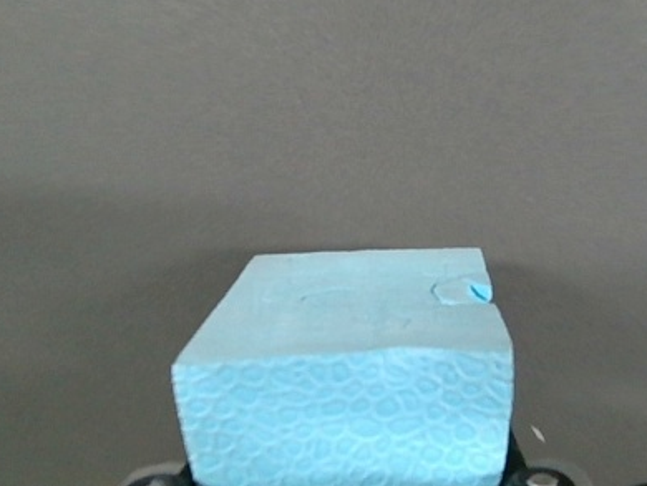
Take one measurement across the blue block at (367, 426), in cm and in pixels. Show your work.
Real size ~ 5.9 cm
Edge pixels: (181, 426), (508, 426)
Apparent size = 508 - 181 = 327 px
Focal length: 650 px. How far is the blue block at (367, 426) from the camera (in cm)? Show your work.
Depth = focal length * real size / apparent size = 650 * 5.9 / 327 = 11.7 cm
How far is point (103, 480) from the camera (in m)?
0.21
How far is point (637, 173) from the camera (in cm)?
19.4
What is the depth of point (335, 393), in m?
0.12
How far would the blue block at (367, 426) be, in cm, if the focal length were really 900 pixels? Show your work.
Depth = focal length * real size / apparent size = 900 * 5.9 / 327 = 16.2 cm
